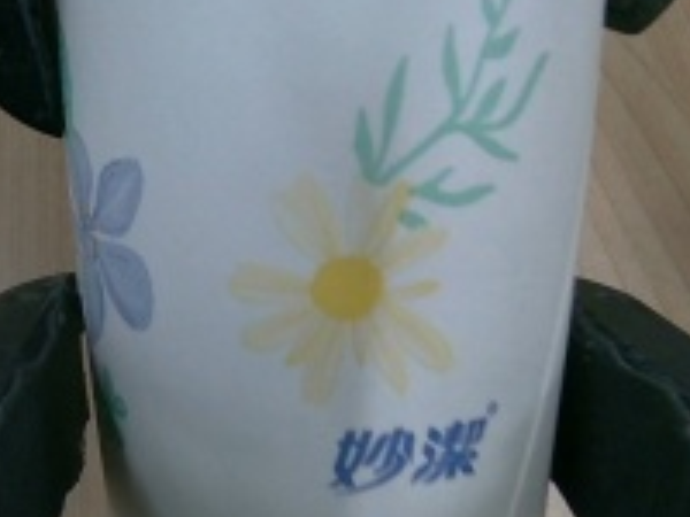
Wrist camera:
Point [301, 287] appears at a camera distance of 6.6 centimetres.
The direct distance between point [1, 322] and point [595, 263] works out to 14.6 centimetres.
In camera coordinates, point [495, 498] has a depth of 7.7 centimetres.
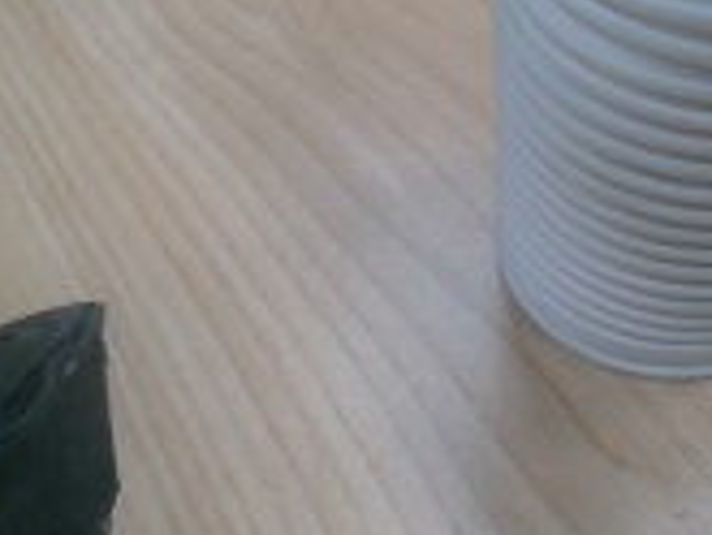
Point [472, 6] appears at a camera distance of 25.2 centimetres.
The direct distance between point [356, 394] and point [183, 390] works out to 3.8 centimetres.
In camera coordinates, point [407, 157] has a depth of 22.7 centimetres.
